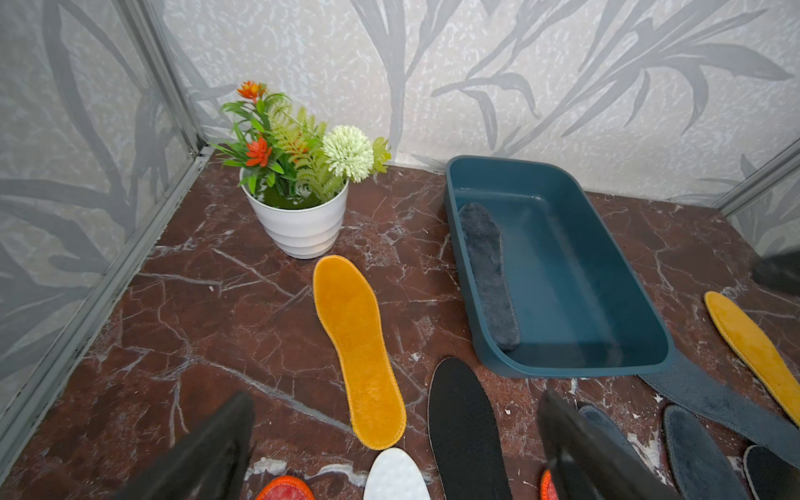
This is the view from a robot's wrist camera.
Where does the flower pot at pixel (304, 231) sit laterally compared with the fingertips in cm? -> left by 11.6
What left-right shift would put the TCP in line with the black insole at pixel (462, 426) in cm? -> right by 7.2
In the wrist camera image, does the gripper need to move up or down to point straight at the black insole at pixel (462, 426)? -> down
